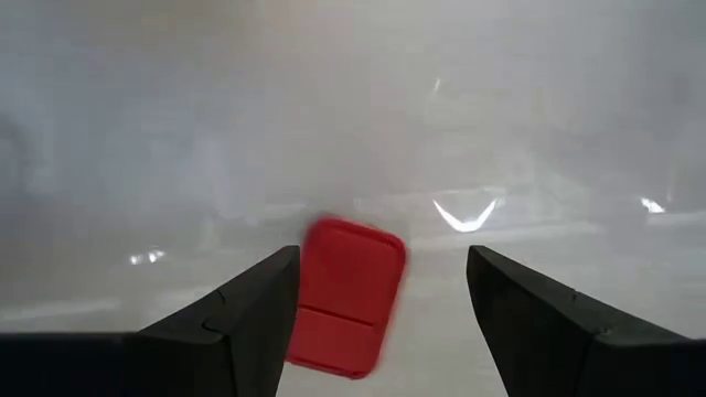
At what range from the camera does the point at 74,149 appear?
0.738 feet

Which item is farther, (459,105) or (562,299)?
(459,105)

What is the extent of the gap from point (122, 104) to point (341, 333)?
0.659 ft

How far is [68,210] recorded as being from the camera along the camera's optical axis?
0.22 m

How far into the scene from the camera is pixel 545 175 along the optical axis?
246 mm

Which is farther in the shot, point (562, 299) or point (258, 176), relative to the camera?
point (258, 176)

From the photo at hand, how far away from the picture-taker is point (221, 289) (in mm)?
74

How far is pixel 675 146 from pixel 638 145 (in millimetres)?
29

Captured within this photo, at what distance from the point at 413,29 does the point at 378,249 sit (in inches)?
6.54

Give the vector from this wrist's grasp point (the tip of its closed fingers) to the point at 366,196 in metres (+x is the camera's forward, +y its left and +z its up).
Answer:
(0.128, 0.002, 0.023)

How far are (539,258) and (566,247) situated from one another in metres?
0.02

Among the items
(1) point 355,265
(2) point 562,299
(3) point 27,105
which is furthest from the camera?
(3) point 27,105

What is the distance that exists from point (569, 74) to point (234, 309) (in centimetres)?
27.3

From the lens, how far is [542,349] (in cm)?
7.2

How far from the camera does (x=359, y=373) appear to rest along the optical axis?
153mm

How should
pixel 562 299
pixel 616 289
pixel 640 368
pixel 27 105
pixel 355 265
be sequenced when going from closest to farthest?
pixel 640 368 → pixel 562 299 → pixel 355 265 → pixel 27 105 → pixel 616 289

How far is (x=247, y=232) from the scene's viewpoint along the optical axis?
0.761 ft

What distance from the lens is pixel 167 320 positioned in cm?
6.2

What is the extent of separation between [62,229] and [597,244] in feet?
1.17

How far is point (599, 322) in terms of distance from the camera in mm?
62

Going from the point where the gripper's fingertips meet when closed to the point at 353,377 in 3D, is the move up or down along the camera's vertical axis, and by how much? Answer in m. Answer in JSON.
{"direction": "down", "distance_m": 0.056}

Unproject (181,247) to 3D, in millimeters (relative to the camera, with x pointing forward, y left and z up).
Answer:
(229, 112, -29)

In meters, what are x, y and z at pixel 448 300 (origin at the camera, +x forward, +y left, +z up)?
(0.241, -0.063, -0.066)

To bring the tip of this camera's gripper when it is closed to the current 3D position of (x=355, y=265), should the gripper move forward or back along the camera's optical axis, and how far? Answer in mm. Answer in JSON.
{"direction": "forward", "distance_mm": 40}

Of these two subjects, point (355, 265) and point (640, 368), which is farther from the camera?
point (355, 265)

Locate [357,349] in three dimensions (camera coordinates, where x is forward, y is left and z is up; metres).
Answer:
(0.151, -0.001, -0.062)

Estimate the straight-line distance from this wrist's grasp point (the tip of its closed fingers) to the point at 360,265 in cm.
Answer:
4.2
